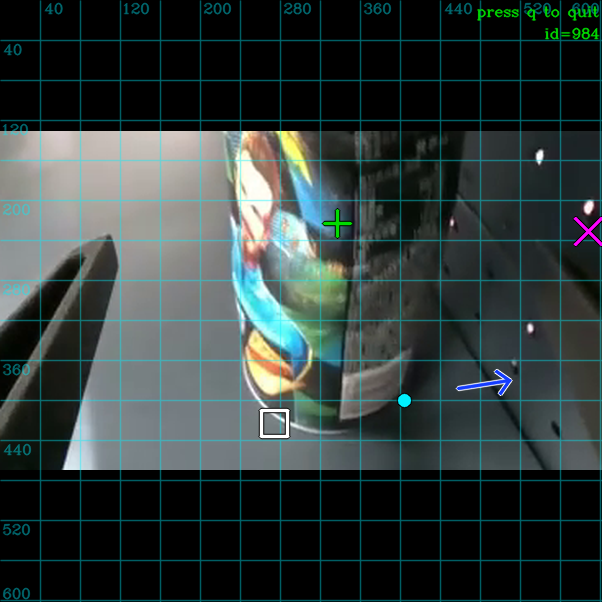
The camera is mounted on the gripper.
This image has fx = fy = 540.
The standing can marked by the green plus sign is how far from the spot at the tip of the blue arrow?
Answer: Taking depth into account, the spot at the tip of the blue arrow and the standing can marked by the green plus sign are 11.8 cm apart.
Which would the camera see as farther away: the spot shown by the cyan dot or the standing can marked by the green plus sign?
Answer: From the camera's viewpoint, the farther of the spot shown by the cyan dot and the standing can marked by the green plus sign is the spot shown by the cyan dot.
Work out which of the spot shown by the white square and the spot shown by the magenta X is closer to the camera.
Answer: Of the spot shown by the white square and the spot shown by the magenta X, the one in front from the camera's view is the spot shown by the magenta X.
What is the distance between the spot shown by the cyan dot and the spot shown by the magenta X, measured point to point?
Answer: A straight line from the spot shown by the cyan dot to the spot shown by the magenta X would be 10.2 cm long.
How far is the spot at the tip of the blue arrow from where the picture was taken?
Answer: The depth at the spot at the tip of the blue arrow is 20.2 cm.
